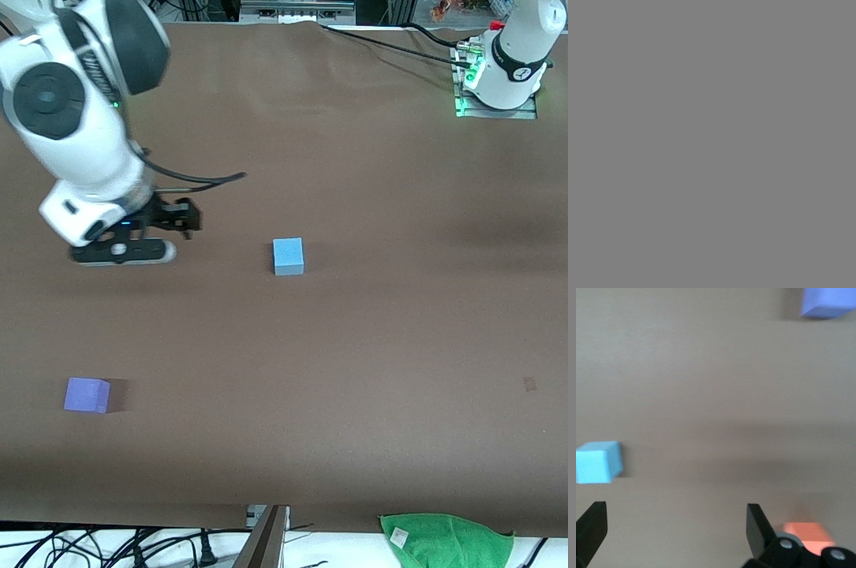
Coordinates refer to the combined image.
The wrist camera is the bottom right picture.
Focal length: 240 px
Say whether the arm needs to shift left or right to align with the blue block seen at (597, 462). left
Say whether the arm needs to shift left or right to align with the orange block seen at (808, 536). right
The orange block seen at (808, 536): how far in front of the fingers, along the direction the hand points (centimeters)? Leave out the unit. 24.8
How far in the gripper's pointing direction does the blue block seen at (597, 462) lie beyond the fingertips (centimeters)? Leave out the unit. 23.6
